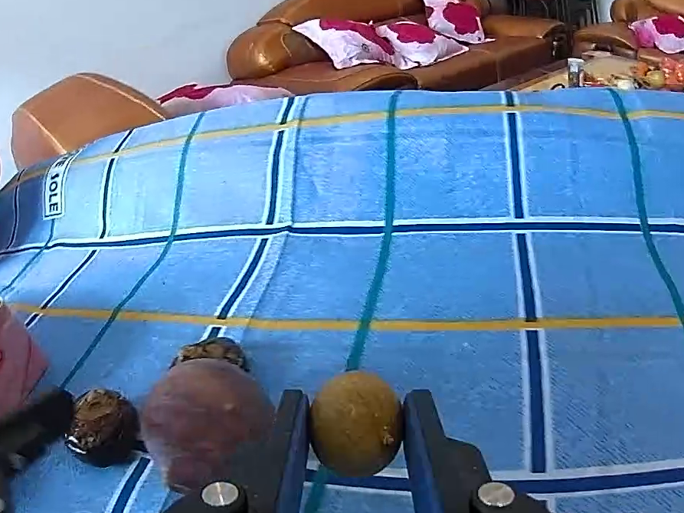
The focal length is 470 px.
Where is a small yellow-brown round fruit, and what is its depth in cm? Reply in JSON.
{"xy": [354, 432], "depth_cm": 10.8}
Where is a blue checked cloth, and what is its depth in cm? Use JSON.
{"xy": [499, 276], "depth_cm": 23.0}
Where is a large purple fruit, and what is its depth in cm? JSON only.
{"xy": [204, 429], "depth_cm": 13.8}
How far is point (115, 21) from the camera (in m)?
1.78
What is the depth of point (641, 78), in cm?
140.1
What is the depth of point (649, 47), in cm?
224.3
